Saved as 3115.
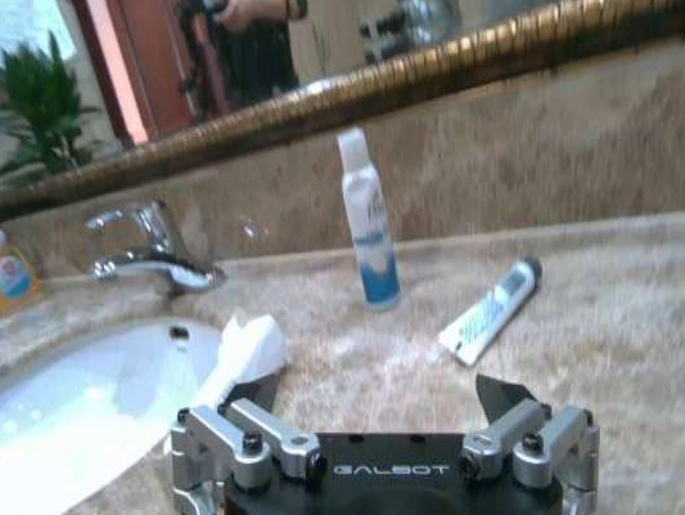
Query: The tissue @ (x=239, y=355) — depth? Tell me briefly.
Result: The camera is 356 millimetres from the tissue @ (x=239, y=355).
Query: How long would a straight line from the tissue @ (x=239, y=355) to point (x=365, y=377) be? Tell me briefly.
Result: About 107 millimetres, straight-line.
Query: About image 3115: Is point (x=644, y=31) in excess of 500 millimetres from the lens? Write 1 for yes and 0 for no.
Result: 0
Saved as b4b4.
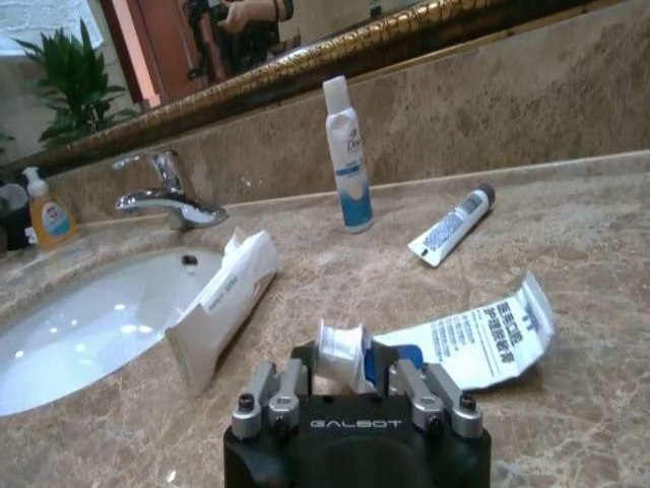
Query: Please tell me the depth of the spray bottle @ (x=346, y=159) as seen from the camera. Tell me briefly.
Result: The camera is 387 millimetres from the spray bottle @ (x=346, y=159).
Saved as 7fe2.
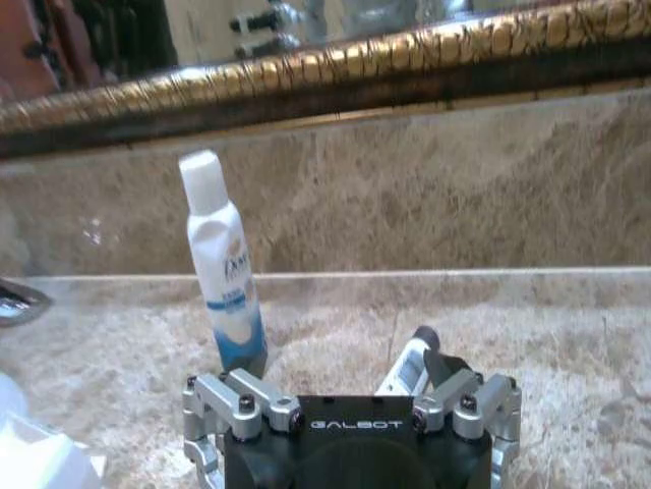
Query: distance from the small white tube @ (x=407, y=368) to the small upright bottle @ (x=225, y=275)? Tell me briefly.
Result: Looks like 137 millimetres.
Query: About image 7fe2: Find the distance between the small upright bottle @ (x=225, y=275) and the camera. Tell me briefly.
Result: 235 millimetres or so.
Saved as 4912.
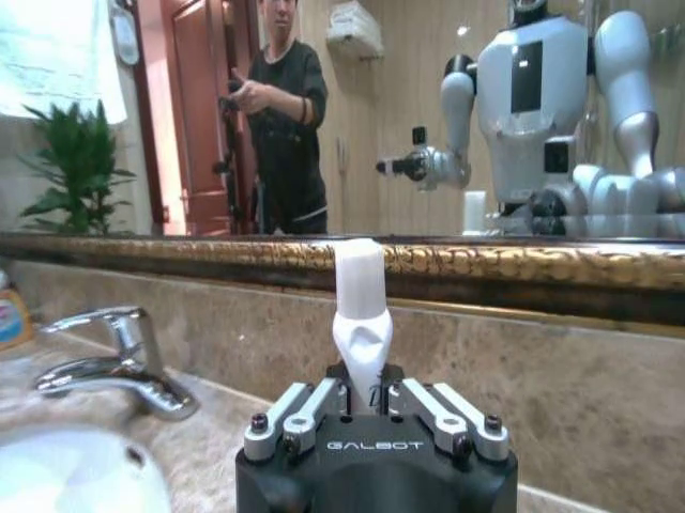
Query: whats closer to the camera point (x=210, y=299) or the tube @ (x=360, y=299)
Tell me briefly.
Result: Should be the tube @ (x=360, y=299).
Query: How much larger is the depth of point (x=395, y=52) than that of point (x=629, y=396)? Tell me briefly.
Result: I'd say 2274 millimetres.
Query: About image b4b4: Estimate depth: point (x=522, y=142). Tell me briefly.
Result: Estimated at 419 millimetres.
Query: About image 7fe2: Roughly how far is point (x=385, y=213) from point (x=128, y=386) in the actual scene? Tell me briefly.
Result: About 266 millimetres.
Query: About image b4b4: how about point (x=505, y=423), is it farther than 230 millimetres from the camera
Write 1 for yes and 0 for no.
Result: 0
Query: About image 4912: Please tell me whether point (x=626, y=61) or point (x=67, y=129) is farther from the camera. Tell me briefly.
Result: Point (x=67, y=129), by depth.
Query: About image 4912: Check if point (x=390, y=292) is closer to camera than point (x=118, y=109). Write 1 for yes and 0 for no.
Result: 1
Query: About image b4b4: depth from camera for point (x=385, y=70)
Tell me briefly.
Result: I'd say 468 millimetres.
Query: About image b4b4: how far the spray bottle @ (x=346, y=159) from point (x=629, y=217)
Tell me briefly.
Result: About 267 millimetres apart.
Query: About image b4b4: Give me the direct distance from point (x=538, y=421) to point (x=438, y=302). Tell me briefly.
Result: Roughly 104 millimetres.
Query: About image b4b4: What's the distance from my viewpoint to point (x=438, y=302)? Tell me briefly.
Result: 266 millimetres from the camera.
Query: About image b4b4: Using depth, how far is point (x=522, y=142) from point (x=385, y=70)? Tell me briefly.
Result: About 195 millimetres.
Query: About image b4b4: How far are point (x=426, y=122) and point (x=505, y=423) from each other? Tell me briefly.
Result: Just about 357 millimetres.
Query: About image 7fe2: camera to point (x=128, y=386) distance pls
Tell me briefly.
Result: Looks like 287 millimetres.
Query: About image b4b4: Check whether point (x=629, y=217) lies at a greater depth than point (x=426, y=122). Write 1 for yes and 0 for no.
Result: 0
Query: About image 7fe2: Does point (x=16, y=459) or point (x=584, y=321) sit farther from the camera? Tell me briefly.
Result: Point (x=584, y=321) lies farther out.
